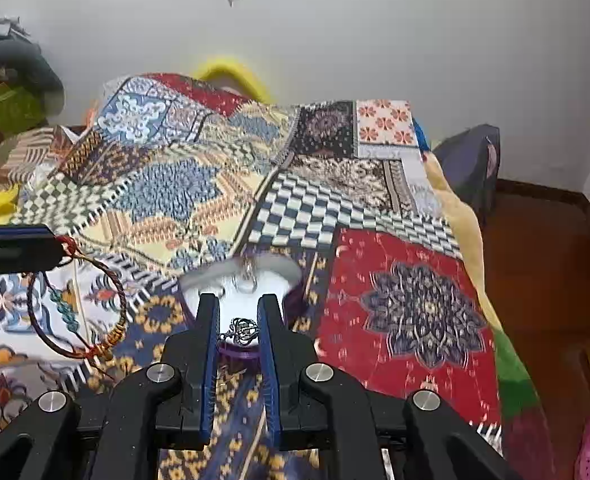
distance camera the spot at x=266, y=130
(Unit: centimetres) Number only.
73.7
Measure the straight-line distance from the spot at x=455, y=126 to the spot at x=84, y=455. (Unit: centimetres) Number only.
166.9
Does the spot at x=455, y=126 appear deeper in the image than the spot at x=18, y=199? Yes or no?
Yes.
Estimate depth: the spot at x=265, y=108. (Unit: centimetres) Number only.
80.6
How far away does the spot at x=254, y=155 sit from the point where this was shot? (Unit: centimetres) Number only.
58.4
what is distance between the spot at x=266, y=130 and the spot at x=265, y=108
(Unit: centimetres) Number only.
10.5
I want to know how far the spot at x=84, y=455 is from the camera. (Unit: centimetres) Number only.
5.7
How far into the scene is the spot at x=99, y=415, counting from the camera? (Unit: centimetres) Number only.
6.2
